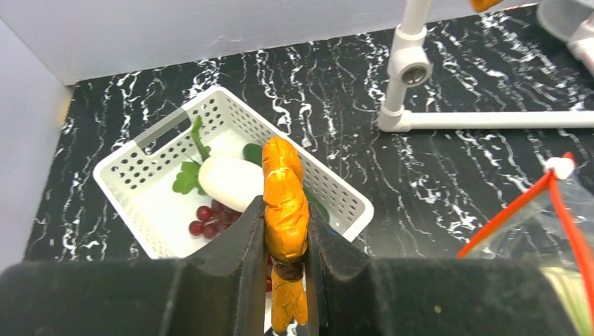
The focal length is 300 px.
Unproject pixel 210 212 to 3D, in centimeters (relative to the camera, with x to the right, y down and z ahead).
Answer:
(-10.6, 5.4, 39.5)

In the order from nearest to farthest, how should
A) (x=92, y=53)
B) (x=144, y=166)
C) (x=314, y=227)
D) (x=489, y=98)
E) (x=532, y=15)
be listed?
(x=314, y=227) < (x=144, y=166) < (x=489, y=98) < (x=92, y=53) < (x=532, y=15)

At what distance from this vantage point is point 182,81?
1.913 ft

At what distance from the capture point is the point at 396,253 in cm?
38.2

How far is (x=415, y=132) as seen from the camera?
480 millimetres

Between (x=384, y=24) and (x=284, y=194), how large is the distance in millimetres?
628

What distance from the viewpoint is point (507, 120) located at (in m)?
0.449

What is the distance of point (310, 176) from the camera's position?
0.390 metres

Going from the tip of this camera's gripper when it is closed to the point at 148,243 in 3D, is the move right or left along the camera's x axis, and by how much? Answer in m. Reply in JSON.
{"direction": "left", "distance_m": 0.151}

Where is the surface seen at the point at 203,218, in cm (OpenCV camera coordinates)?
(-11.4, 6.1, 39.2)

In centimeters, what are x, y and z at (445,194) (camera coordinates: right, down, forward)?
(21.5, 3.2, 42.0)

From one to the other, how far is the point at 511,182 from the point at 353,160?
0.222 metres

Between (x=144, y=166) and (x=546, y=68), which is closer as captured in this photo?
(x=144, y=166)

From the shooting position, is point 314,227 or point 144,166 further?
point 144,166

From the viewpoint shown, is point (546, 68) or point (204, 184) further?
point (546, 68)

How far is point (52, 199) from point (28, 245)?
0.235ft

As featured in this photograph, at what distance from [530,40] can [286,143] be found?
0.681m

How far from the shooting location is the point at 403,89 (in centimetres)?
40.1

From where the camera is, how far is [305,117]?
0.513m

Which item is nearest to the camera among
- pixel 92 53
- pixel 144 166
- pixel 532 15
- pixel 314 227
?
pixel 314 227

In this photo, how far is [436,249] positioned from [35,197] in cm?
59.7

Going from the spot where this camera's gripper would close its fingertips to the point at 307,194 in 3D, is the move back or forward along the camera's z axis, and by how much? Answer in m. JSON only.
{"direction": "forward", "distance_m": 0.253}

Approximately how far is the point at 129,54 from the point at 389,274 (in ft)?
2.220

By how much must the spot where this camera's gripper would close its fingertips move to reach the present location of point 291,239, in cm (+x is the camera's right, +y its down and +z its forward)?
(0.2, 0.7, -3.8)

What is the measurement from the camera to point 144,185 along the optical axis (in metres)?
0.446

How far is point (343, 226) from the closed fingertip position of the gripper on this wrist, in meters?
0.268

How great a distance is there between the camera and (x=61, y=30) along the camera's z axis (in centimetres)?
52.4
